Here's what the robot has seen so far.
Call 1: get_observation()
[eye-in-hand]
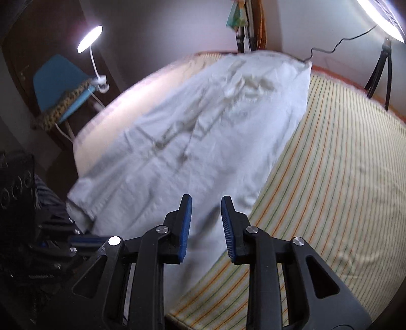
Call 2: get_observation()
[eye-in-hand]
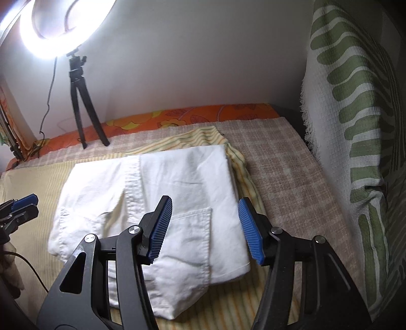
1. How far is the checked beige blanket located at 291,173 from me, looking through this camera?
247 mm
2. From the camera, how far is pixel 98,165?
211 mm
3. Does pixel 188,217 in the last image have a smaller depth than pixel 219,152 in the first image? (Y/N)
Y
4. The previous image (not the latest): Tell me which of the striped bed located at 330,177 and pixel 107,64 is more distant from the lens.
pixel 107,64
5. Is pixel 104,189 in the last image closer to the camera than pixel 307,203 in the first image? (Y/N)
N
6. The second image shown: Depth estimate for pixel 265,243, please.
66 mm
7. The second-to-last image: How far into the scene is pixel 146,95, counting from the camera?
369 mm
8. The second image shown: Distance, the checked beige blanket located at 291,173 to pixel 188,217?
196 mm
